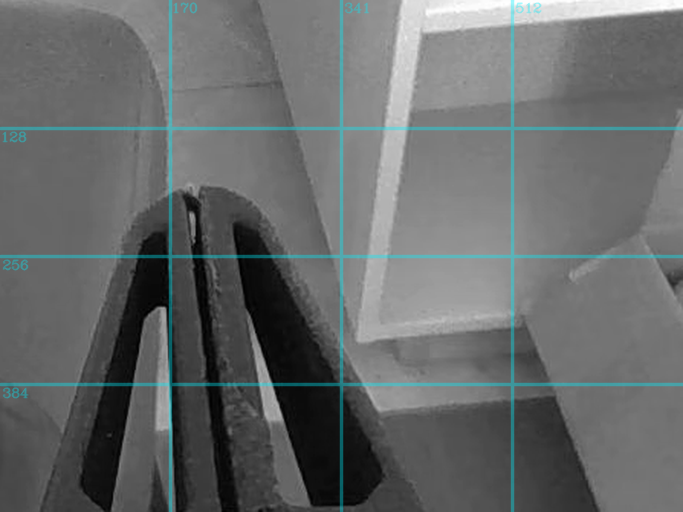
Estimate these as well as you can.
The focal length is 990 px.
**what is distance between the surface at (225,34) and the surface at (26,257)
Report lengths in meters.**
1.323 m

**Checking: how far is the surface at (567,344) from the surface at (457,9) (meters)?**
0.367 m

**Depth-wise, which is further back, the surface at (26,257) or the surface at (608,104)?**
the surface at (608,104)

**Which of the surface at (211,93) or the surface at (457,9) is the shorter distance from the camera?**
the surface at (457,9)

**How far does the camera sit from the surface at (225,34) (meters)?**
1.605 m

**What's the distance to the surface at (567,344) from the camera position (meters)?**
0.969 m

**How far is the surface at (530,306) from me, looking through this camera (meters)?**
1.012 m

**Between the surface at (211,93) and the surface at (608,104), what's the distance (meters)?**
0.568 m

